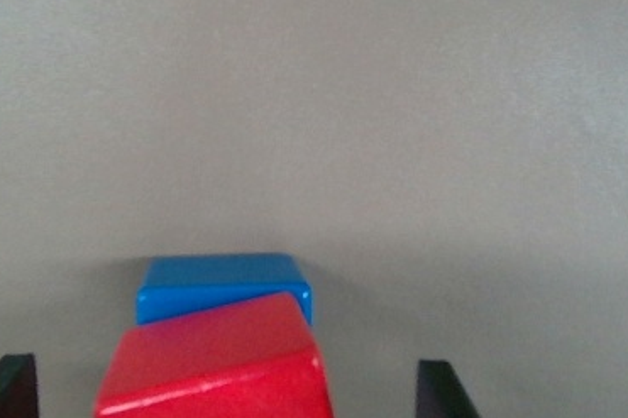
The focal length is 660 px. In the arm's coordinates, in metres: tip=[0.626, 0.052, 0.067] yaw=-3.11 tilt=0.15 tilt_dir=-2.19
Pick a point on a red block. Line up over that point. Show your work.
Red block: pixel (214, 413)
Where the gripper would land: (233, 376)
Gap right in the image: about -0.005 m
Gap up in the image: about 0.001 m
Image right, in the arm's axes = (cos(yaw), sin(yaw)) = (cos(-3.11), sin(-3.11)) = (-1.000, -0.032)
Image up, in the arm's axes = (-sin(yaw), cos(yaw)) = (0.032, -1.000)
Move = gap right * image right + gap up * image up = -0.005 * (-1.000, -0.032) + 0.001 * (0.032, -1.000) = (0.005, -0.001) m
New position = tip + move = (0.626, 0.052) + (0.005, -0.001) = (0.631, 0.051) m
Length of the move = sqrt(0.005^2 + (-0.001)^2) = 0.005 m
Lined up to begin with (within 0.02 m)? 0.005 < 0.02, so yes
